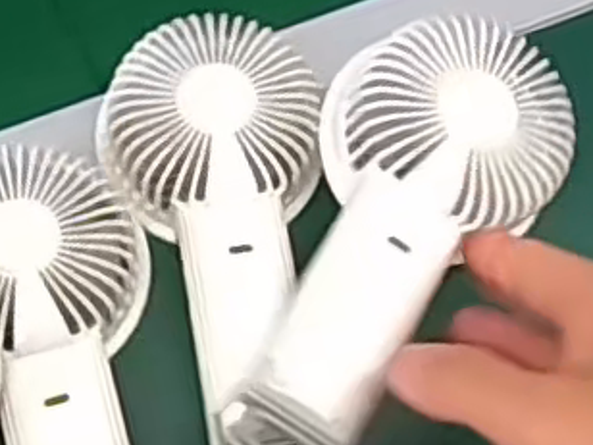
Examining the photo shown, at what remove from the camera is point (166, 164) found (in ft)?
1.305

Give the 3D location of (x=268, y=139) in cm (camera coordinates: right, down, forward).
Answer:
(-1.1, -3.1, 40.1)

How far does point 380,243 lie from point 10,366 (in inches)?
5.17

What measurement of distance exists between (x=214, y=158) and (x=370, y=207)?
0.062 m

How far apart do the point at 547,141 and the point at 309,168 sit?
0.284 ft

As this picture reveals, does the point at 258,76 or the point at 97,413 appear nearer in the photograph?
the point at 97,413

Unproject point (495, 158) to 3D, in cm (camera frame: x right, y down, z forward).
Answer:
(6.8, -2.2, 38.1)

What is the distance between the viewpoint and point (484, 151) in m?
0.380

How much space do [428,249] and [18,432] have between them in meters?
0.151

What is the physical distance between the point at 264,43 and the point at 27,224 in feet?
0.381

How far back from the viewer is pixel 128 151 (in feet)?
1.313

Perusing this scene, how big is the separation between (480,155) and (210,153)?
0.315 ft

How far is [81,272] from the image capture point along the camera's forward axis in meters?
0.375

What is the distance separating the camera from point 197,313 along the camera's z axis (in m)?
0.390

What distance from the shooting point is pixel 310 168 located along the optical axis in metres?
0.411

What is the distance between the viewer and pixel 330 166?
0.404m

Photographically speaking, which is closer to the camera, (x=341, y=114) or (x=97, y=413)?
(x=97, y=413)

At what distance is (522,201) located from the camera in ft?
1.260

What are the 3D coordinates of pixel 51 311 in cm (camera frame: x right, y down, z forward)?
(-8.4, 3.0, 36.6)

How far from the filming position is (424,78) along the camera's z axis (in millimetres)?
385
